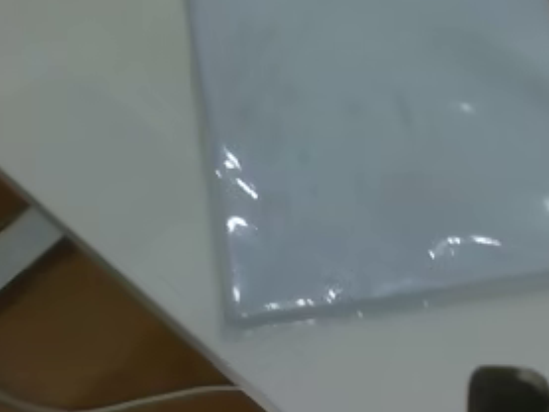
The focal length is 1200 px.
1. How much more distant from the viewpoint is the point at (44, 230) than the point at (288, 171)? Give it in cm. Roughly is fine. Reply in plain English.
The point at (44, 230) is 89 centimetres farther back.
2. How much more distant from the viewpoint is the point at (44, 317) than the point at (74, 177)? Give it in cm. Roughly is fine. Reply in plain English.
The point at (44, 317) is 84 centimetres farther back.
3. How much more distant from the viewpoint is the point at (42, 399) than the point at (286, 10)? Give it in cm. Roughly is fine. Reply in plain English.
The point at (42, 399) is 75 centimetres farther back.
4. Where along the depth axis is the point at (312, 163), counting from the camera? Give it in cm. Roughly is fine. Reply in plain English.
The point at (312, 163) sits about 66 centimetres away.
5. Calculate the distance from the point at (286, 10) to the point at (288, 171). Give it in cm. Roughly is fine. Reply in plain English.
approx 11 centimetres
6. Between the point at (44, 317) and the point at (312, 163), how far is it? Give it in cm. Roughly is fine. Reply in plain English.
About 92 centimetres, straight-line.
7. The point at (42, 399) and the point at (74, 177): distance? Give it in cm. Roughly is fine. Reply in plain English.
Roughly 85 centimetres.
